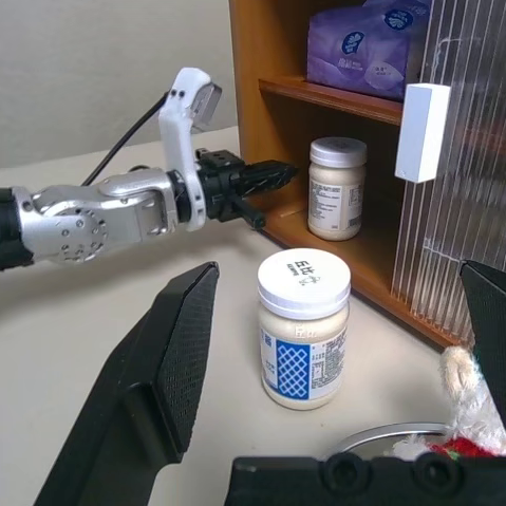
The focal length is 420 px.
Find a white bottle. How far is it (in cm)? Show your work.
Pixel: (338, 157)
Edge pixels: (334, 240), (339, 138)
Span in pixels = sqrt((339 - 334)**2 + (240 - 138)**2) = 102 px
Physical span ~ 9.6 cm
Depth = focal length * physical span / span in pixels = 420 * 9.6 / 102 = 39.5 cm
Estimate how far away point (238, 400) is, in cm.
26.7
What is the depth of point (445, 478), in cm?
6.0
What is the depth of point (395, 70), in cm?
30.4
